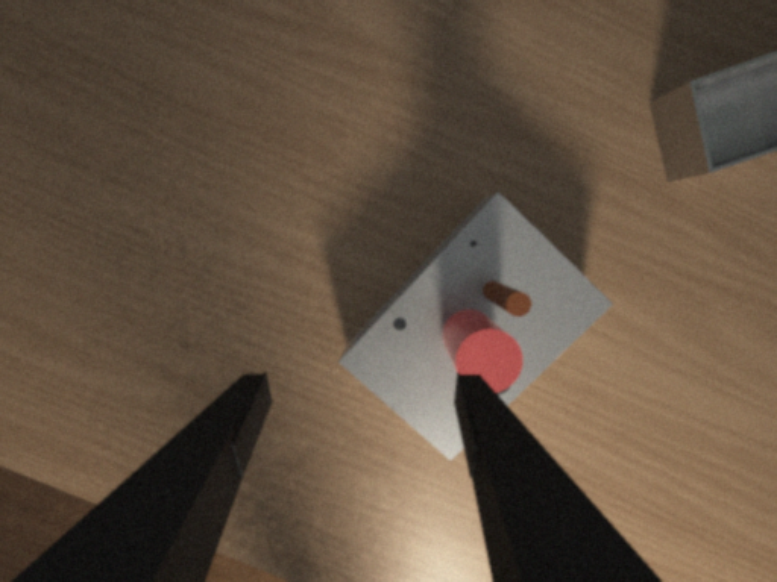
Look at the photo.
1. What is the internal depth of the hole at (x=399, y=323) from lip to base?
0.7 centimeters.
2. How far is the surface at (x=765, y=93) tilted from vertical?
90 deg.
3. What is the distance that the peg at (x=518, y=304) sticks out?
5.9 centimeters.
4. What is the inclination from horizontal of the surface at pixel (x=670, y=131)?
90 deg.
